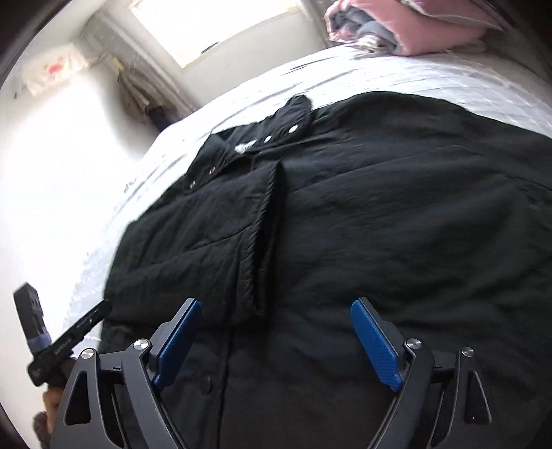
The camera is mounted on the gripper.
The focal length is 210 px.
Next, the distance between the surface at (171, 280) and the surface at (216, 177). [centimeters]

16.8 cm

The surface at (171, 280) — depth (centimeters)?

18.7 cm

what is distance of the surface at (216, 177) to the camera
[centimeters]

29.1 cm

